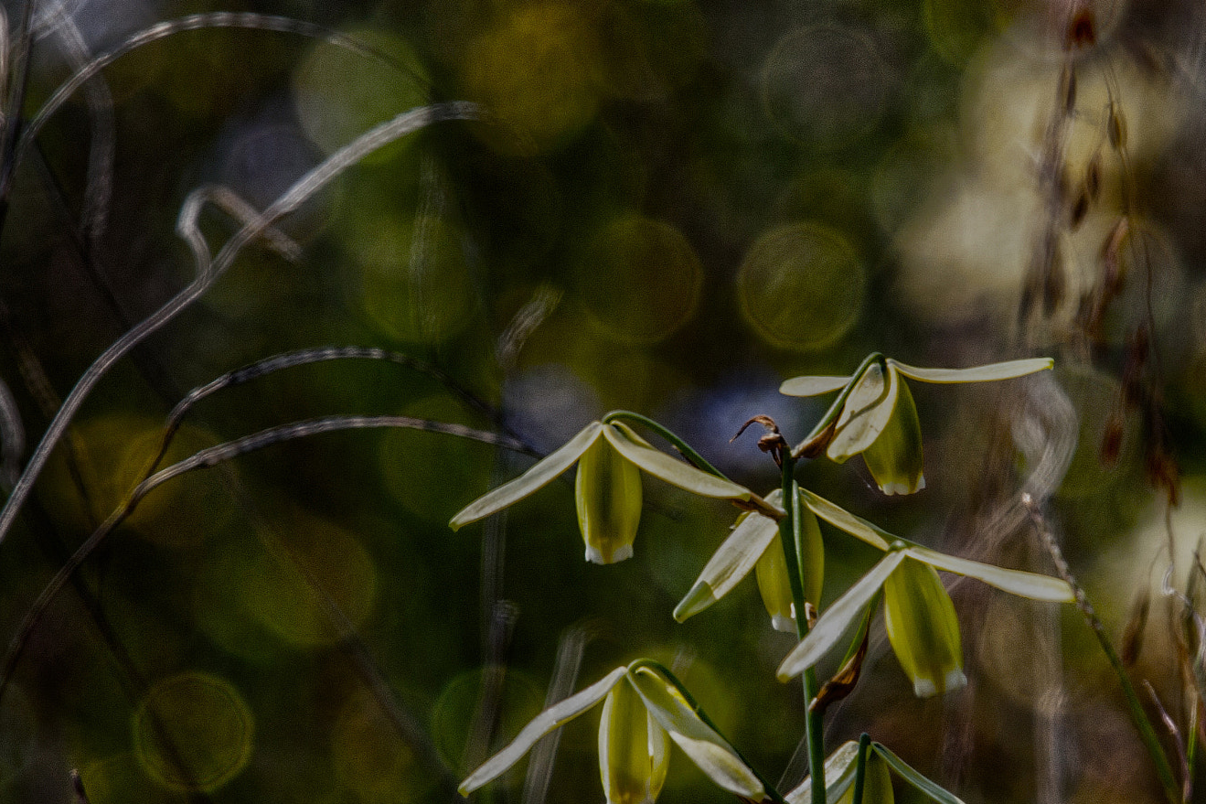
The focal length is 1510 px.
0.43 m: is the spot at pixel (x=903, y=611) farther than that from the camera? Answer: No.
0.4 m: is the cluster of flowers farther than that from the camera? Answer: No.
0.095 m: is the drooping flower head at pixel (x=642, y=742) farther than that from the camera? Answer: Yes.
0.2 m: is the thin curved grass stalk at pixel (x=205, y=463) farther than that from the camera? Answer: Yes.
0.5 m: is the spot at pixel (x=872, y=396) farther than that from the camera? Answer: No.
